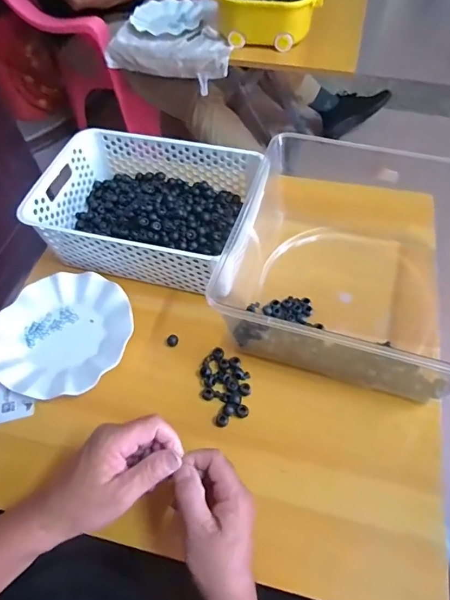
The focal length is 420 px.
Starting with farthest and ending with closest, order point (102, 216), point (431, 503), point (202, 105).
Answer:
point (202, 105) → point (102, 216) → point (431, 503)

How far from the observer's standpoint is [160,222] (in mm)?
601

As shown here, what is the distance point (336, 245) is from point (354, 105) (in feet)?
3.517

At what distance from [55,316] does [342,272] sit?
1.355 ft

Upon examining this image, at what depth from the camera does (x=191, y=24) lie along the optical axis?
1032 mm

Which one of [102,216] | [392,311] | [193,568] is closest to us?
[193,568]

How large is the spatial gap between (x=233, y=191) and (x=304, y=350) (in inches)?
10.96

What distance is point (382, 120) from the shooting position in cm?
146.5

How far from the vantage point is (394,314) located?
1.851 ft

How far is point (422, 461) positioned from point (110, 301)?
17.39 inches

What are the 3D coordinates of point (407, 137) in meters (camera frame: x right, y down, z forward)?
(0.669, -0.595, 1.489)

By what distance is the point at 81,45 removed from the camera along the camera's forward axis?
1219 millimetres

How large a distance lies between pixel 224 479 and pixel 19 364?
326 millimetres

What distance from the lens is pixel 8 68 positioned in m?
1.393

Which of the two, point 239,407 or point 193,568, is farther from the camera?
point 239,407

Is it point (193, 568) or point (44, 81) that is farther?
point (44, 81)

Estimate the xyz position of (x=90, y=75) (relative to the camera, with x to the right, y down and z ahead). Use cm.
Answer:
(-42.3, -70.8, 130.0)

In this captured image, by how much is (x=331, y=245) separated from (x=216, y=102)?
0.709m

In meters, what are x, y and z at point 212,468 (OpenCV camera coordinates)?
(-0.012, 0.160, 0.400)

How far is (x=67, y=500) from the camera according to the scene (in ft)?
1.176

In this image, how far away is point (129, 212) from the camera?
609 millimetres

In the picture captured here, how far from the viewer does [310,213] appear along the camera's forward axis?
62.3 centimetres

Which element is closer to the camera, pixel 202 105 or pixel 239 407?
pixel 239 407
